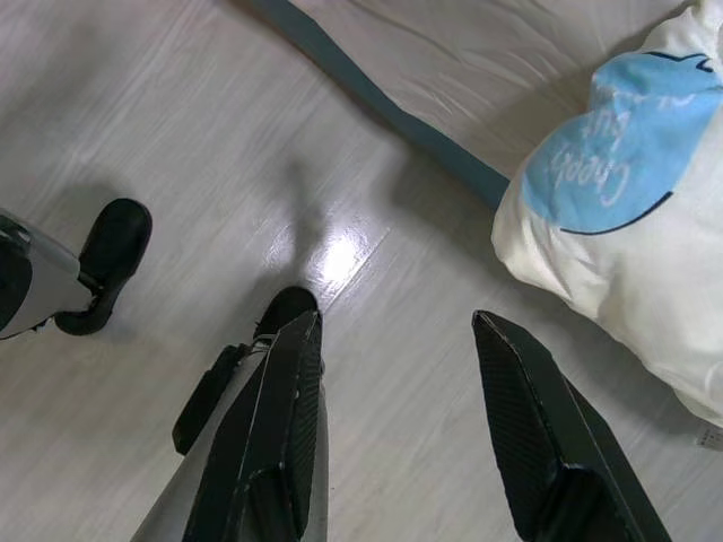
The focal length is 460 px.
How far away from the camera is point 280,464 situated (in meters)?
0.067

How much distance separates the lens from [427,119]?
1.434 feet

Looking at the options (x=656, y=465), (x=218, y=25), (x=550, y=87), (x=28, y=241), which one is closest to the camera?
(x=550, y=87)

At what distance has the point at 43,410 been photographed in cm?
63.3

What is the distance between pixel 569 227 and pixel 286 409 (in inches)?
8.01

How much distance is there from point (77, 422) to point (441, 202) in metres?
0.595

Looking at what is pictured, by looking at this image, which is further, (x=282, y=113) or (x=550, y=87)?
(x=282, y=113)

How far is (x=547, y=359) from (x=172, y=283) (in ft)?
2.029

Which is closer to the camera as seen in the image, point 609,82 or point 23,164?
point 609,82

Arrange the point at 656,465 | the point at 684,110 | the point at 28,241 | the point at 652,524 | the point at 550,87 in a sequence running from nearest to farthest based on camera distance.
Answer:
the point at 652,524, the point at 684,110, the point at 550,87, the point at 28,241, the point at 656,465

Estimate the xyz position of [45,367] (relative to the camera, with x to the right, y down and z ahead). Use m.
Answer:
(-0.426, 0.139, 0.626)

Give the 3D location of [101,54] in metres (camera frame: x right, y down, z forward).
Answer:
(-0.329, -0.269, 0.588)

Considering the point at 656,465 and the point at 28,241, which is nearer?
the point at 28,241

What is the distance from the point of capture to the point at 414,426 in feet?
2.292

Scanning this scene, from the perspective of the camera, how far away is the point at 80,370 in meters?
0.631

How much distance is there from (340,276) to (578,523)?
1.946ft

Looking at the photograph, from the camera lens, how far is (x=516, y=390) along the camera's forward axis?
0.274ft

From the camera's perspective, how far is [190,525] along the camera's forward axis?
0.061 metres

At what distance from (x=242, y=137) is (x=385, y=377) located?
0.396m

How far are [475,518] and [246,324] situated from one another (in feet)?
1.556

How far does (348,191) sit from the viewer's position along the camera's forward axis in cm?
64.3

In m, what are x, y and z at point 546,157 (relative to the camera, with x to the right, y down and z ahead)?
(0.102, -0.059, 0.251)

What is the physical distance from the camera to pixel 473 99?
0.369m
